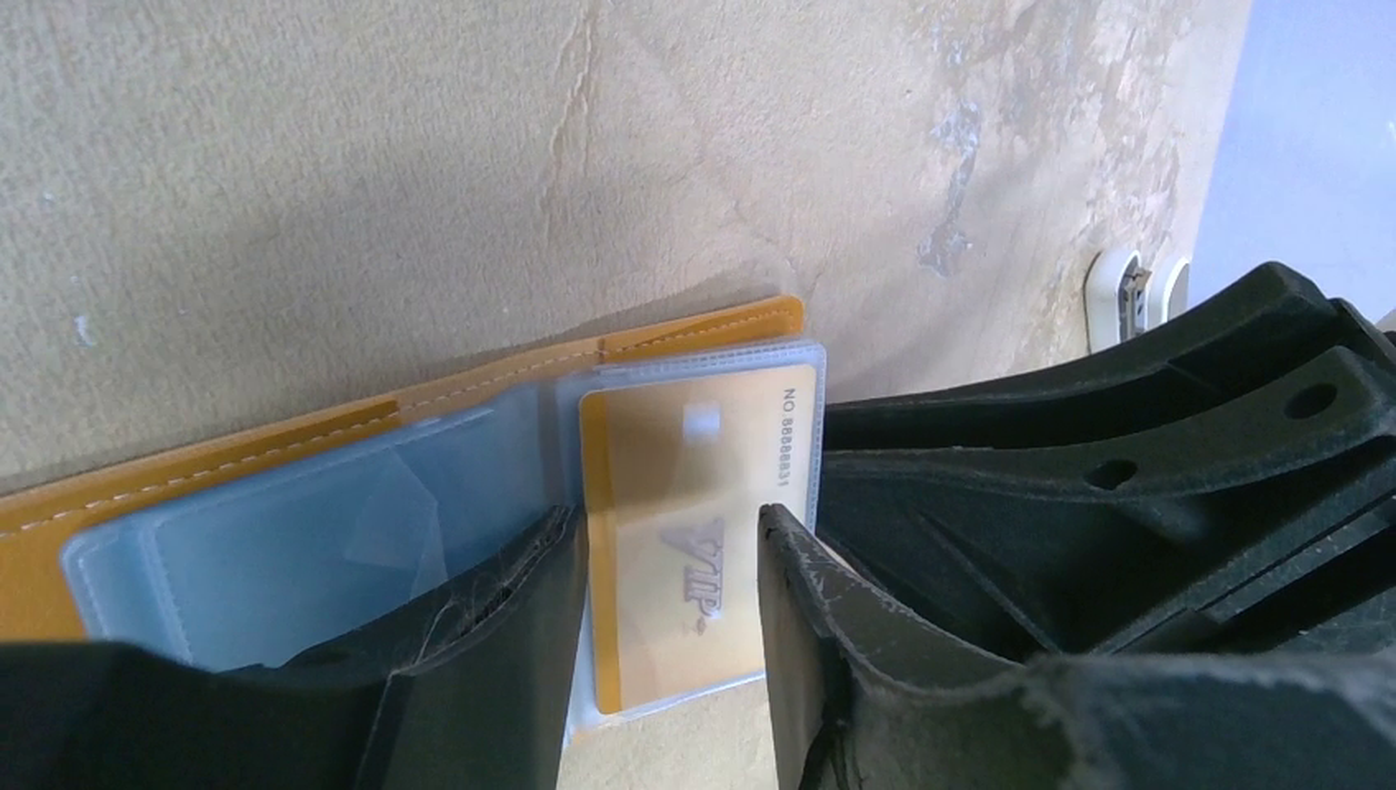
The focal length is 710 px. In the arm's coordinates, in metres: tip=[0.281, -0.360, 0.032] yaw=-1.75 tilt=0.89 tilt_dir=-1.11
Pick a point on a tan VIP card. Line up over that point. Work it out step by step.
Tan VIP card: at (695, 445)
Spot straight below the gripper: (648, 509)
Offset right in the image ≈ 0.010 m
Offset up in the image ≈ 0.013 m
Image right, in the arm's axes = (cos(yaw), sin(yaw)) = (cos(-1.75), sin(-1.75)) = (-0.178, -0.984)
Image up, in the arm's axes = (-sin(yaw), cos(yaw)) = (0.984, -0.178)
Move = offset right × image right + offset up × image up = 0.010 × (-0.178, -0.984) + 0.013 × (0.984, -0.178) = (0.011, -0.012) m
New position = tip + move = (0.281, -0.360) + (0.011, -0.012) = (0.292, -0.372) m
Length of the move = √(0.011² + (-0.012)²) = 0.016 m
Lined up before the move (within 0.02 m)? 0.016 < 0.02, so yes
